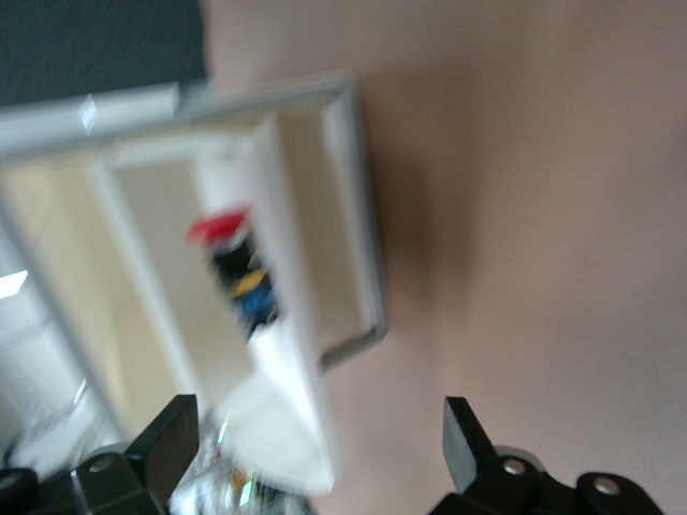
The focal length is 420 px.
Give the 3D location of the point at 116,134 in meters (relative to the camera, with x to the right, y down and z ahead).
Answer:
(-0.160, -0.089, 0.287)

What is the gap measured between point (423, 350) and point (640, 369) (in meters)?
0.21

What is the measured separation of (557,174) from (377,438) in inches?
19.70

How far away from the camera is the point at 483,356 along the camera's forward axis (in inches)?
13.74

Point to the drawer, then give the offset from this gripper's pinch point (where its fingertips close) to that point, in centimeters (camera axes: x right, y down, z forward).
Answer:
(349, 215), offset (1.3, -11.0, 25.6)

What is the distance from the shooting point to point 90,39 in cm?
65.1

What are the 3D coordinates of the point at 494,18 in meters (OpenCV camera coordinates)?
(0.086, -0.141, 0.239)

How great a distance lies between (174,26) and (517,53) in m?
0.66

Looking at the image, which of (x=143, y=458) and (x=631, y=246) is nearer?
(x=143, y=458)

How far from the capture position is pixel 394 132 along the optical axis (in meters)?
0.35

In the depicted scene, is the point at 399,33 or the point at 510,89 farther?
the point at 399,33

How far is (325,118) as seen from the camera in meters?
0.38

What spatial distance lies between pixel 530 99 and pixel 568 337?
5.96 inches

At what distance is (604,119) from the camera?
207mm

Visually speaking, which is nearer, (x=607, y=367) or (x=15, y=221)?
(x=607, y=367)

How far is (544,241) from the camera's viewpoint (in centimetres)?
26.1

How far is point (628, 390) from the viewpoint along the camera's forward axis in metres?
0.25

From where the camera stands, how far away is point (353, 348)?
1.519 ft
